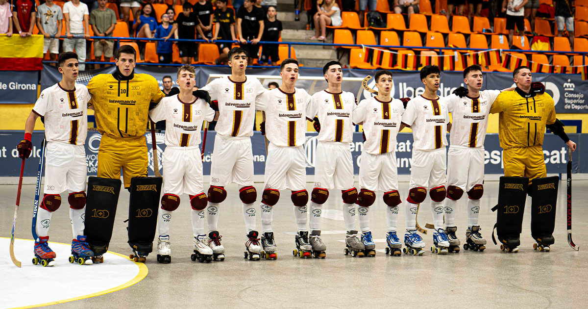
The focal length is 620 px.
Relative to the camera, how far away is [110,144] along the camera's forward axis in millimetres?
6719

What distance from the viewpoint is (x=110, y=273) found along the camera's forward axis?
6129 millimetres

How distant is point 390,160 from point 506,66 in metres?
12.4

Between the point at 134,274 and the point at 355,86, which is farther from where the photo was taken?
the point at 355,86

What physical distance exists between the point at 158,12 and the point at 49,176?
11.9m

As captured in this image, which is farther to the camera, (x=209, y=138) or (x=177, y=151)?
(x=209, y=138)

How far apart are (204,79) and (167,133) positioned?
8473 mm

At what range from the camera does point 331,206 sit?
471 inches

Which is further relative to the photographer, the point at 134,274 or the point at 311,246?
the point at 311,246

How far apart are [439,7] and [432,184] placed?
1483cm

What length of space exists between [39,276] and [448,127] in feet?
16.7

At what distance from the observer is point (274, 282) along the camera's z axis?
589 centimetres

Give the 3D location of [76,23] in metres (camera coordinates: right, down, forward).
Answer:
(-5.27, -3.17, 15.09)

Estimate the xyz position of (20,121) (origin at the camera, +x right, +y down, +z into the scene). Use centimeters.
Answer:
(-642, -78, 1464)

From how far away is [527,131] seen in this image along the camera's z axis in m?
7.84

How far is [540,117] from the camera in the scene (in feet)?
25.9

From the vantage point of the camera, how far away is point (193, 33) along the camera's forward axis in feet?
51.9

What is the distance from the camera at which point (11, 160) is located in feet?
46.8

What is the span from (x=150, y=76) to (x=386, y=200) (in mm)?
3116

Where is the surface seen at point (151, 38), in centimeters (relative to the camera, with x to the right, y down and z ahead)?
(-345, -280, 1505)

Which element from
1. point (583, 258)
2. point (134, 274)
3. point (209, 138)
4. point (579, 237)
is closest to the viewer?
point (134, 274)

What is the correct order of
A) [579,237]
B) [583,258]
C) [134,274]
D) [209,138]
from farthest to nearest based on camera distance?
[209,138] > [579,237] > [583,258] > [134,274]

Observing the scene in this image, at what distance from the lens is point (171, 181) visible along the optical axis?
6.82 m
